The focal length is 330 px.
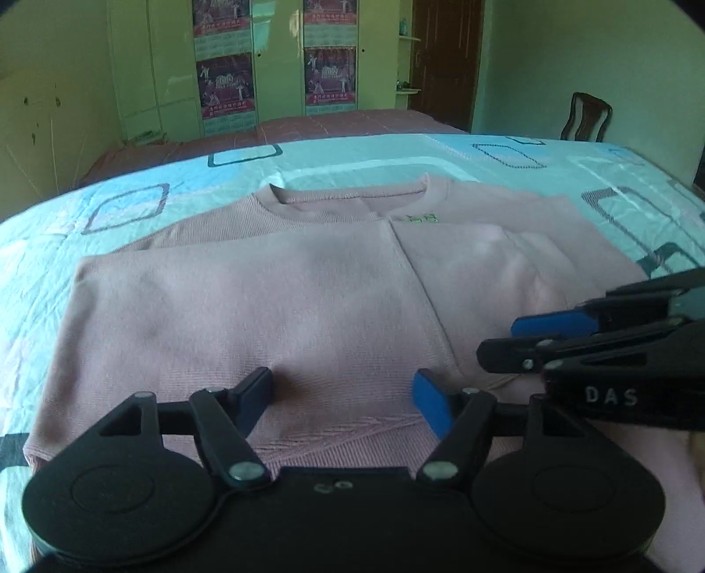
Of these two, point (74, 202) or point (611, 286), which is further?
point (74, 202)

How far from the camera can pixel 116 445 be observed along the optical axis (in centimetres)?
5.8

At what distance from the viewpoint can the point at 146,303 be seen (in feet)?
0.594

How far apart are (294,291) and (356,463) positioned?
0.103m

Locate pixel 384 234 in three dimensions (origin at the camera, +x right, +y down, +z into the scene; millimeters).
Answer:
(28, -47, 234)

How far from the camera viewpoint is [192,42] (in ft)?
4.795

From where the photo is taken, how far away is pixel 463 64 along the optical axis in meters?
2.492

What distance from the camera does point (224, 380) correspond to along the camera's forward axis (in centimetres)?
14.2

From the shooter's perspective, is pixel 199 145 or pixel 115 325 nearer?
pixel 115 325

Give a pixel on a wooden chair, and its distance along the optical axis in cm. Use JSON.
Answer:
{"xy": [586, 117], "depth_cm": 170.7}

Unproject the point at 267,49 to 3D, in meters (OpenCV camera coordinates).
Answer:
(-0.521, -1.681, 1.689)

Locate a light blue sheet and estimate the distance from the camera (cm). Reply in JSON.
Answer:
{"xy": [132, 199], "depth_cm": 32.6}

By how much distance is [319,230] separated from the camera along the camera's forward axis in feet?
0.775

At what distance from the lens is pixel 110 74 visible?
4.352 ft

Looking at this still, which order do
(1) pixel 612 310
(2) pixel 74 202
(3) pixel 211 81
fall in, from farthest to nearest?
(3) pixel 211 81
(2) pixel 74 202
(1) pixel 612 310

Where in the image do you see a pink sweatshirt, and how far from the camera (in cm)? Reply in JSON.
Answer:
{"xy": [265, 300], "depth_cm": 18.2}

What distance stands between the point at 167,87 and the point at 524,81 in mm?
2949

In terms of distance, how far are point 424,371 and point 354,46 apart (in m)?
2.513

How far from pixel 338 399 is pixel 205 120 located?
236.6cm

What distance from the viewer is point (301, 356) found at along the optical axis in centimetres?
15.5
